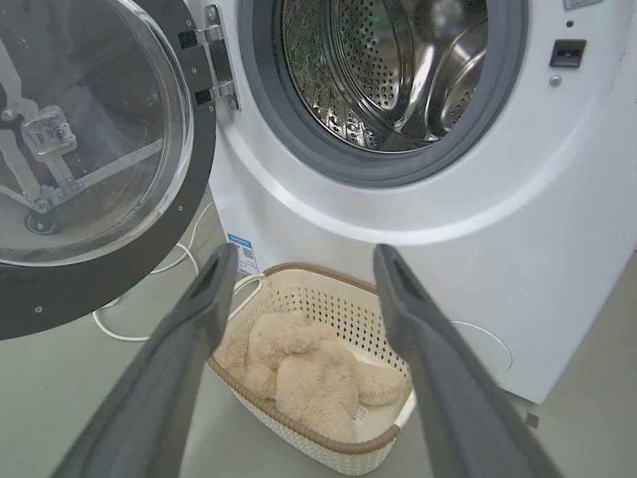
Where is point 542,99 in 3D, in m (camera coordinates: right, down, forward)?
(0.200, -0.125, 0.311)

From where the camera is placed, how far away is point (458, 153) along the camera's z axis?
0.379 meters

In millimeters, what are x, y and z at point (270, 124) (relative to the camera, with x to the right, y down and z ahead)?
(-72, -172, 505)

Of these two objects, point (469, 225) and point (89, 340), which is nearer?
point (469, 225)

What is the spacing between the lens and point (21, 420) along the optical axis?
56.4 centimetres

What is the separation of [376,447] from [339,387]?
0.121m

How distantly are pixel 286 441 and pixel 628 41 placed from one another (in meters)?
0.588

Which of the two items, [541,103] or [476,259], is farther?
[476,259]

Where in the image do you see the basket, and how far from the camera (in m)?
(303, 441), 0.419 m

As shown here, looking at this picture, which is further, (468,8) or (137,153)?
(468,8)

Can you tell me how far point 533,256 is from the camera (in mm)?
377

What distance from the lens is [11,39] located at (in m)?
0.303

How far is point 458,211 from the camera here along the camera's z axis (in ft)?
1.357

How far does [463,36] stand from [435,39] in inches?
2.05

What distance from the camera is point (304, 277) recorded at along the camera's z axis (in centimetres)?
60.0

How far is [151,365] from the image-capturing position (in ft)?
0.226

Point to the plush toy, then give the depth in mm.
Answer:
[297, 375], 483 mm

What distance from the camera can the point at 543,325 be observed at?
0.420m

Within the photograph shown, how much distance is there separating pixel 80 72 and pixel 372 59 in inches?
21.33
